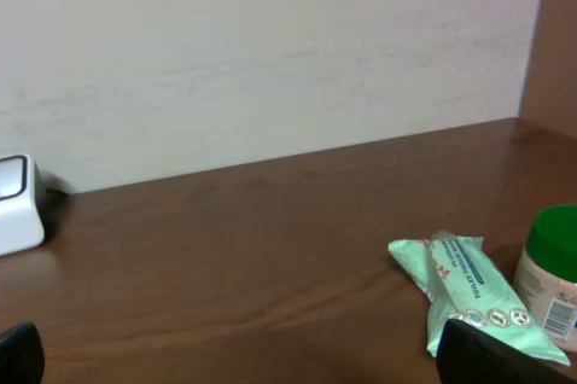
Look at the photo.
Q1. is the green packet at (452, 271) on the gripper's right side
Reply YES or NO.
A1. YES.

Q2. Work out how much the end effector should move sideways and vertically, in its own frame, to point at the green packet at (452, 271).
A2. To line the gripper up with the green packet at (452, 271) in its own frame, it should move 16.5 centimeters to the right and 9.1 centimeters down.

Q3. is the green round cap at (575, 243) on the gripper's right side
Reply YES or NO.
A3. YES.

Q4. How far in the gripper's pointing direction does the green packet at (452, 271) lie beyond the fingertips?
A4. 18.3 centimeters along the approach axis.

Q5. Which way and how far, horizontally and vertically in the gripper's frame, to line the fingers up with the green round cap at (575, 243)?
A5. It's 21.7 centimeters to the right and 4.8 centimeters down.

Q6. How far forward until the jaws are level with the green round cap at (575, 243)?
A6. Roughly 14.9 centimeters.

